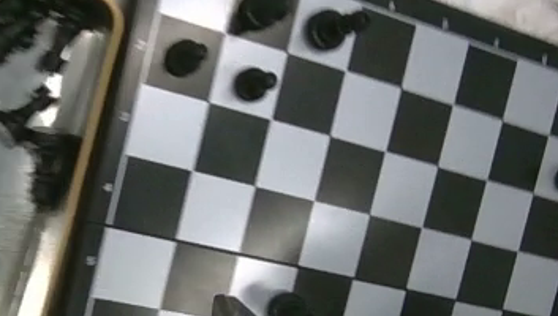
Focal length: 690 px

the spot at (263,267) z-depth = 0.33 m
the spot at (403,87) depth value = 0.36 m
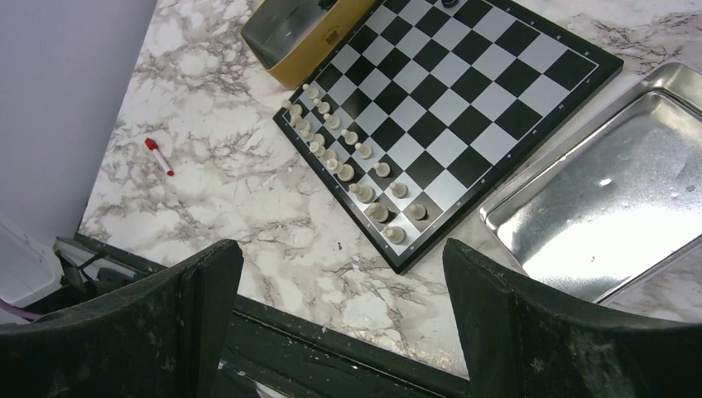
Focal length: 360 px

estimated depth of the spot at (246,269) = 0.48 m
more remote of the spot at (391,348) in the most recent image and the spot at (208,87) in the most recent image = the spot at (208,87) in the most recent image
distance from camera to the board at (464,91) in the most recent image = 0.38 m
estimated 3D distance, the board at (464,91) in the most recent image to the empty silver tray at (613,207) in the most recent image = 0.18 m
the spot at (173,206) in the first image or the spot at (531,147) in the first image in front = the spot at (173,206) in the first image
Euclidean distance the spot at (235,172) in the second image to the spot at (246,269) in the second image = 0.15 m
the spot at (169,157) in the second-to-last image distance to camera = 0.30 m
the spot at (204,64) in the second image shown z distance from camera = 0.63 m
